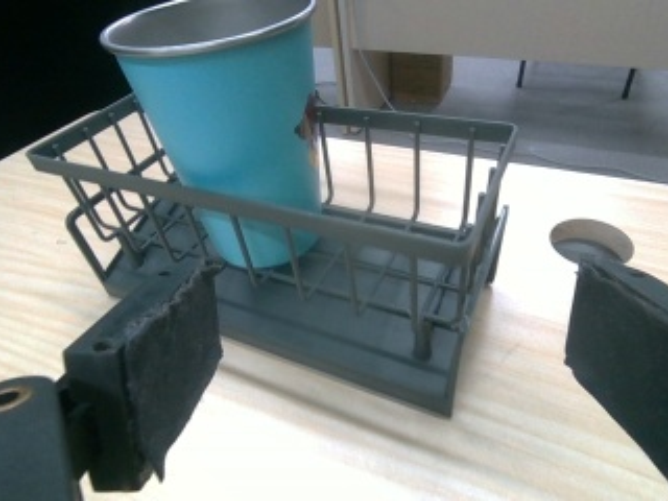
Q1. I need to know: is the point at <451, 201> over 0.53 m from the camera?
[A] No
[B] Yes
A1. A

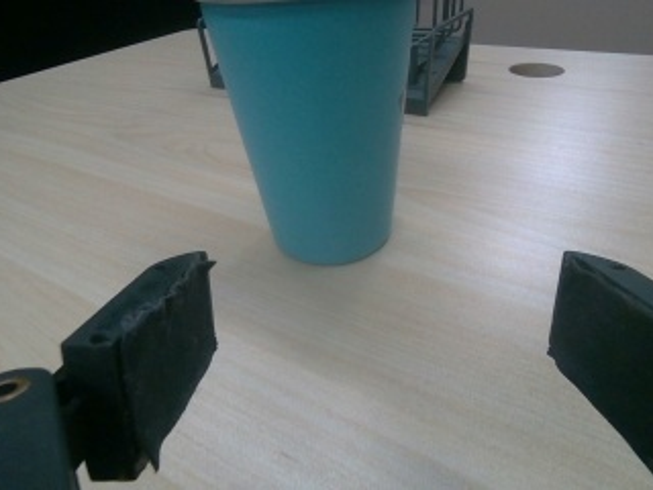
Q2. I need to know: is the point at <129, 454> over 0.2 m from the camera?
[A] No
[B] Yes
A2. A

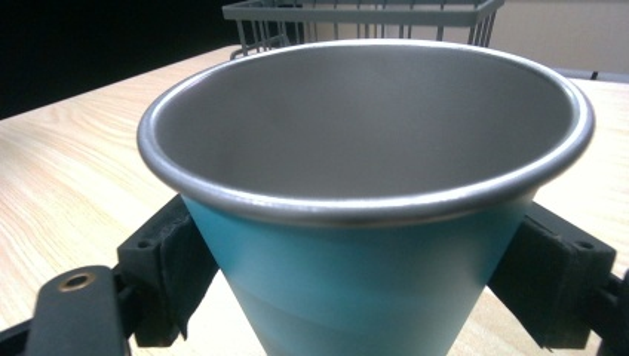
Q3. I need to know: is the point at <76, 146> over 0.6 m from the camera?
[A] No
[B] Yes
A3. A

